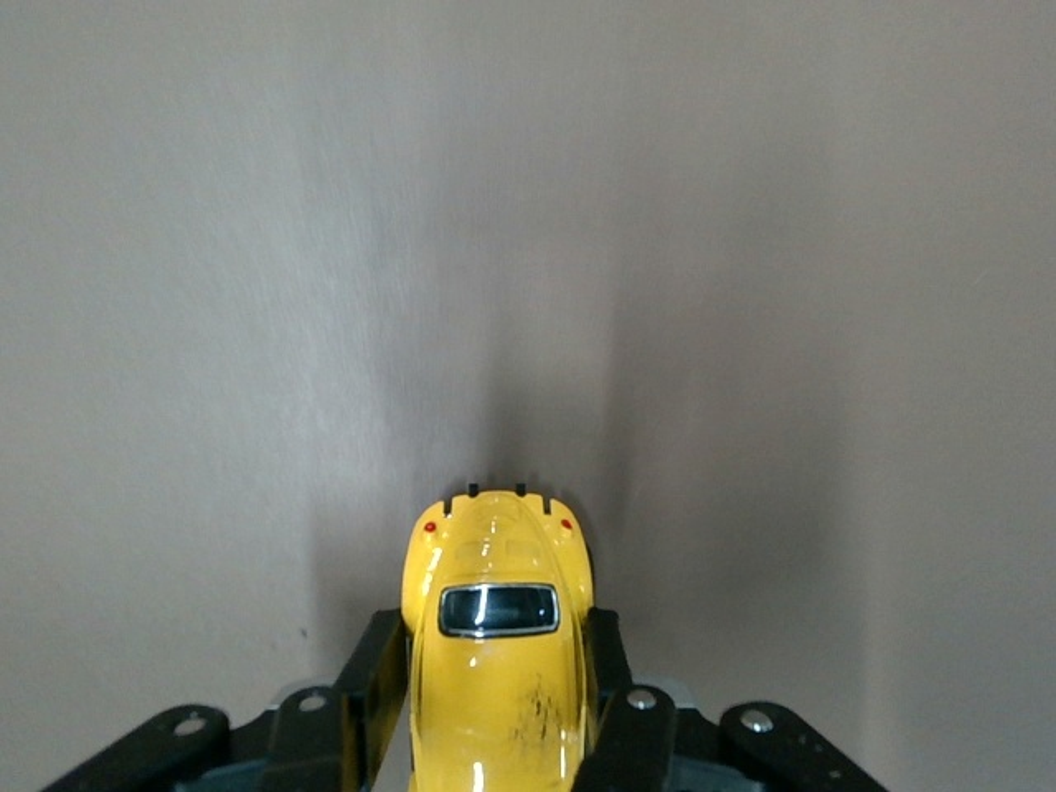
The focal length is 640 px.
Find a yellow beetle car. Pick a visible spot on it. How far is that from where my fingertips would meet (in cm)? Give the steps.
Where the fingertips would meet: at (493, 644), depth: about 16.4 cm
Yellow beetle car: at (497, 601), depth: about 13.9 cm
Ahead = object depth - fingertip depth = 13.9 - 16.4 = -2.5 cm
Right of the fingertips: about 0.3 cm
Down from the fingertips: about -1.9 cm
Total distance = sqrt(ahead^2 + right^2 + down^2) = sqrt((-2.5)^2 + 0.3^2 + (-1.9)^2) = 3.2 cm
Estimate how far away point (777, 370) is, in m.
0.173
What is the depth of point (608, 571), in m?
0.177
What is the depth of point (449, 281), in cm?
16.4
